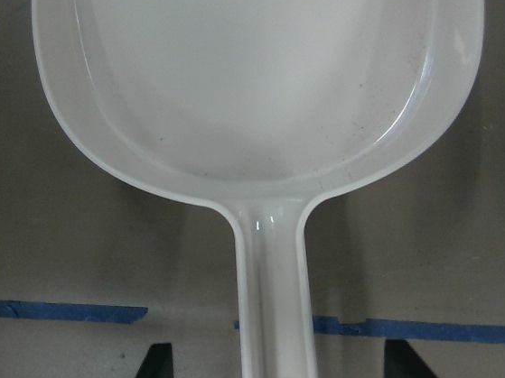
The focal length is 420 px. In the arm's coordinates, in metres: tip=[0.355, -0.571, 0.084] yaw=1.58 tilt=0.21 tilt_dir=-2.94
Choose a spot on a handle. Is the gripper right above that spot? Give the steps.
Handle: at (271, 288)
Where the gripper would land: (275, 351)
Offset right in the image ≈ -0.001 m
Offset up in the image ≈ 0.025 m
Image right, in the arm's axes = (cos(yaw), sin(yaw)) = (cos(1.58), sin(1.58)) = (-0.009, 1.000)
Image up, in the arm's axes = (-sin(yaw), cos(yaw)) = (-1.000, -0.009)
Move = offset right × image right + offset up × image up = -0.001 × (-0.009, 1.000) + 0.025 × (-1.000, -0.009) = (-0.025, -0.001) m
New position = tip + move = (0.355, -0.571) + (-0.025, -0.001) = (0.330, -0.572) m
Distance to move = √((-0.025)² + (-0.001)²) = 0.025 m
Lined up (within 0.02 m)? 0.025 ≥ 0.02, so no
